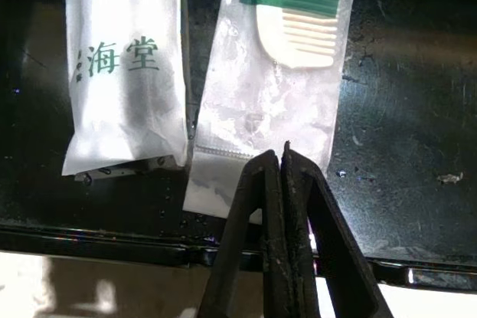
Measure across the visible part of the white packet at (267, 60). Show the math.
Actual span ≈ 3.9 cm
Endpoints: (212, 51), (341, 72)
Span in the image = √((341 − 212)² + (72 − 51)²) = 131 px
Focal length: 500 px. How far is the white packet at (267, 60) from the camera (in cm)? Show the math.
Depth = focal length × actual span / span in the image = 500 × 3.9 / 131 = 14.9 cm
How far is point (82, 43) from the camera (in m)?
0.131
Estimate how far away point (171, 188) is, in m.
0.145
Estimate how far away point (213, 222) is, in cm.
14.5
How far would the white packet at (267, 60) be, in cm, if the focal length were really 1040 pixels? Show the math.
Depth = focal length × actual span / span in the image = 1040 × 3.9 / 131 = 31.0 cm
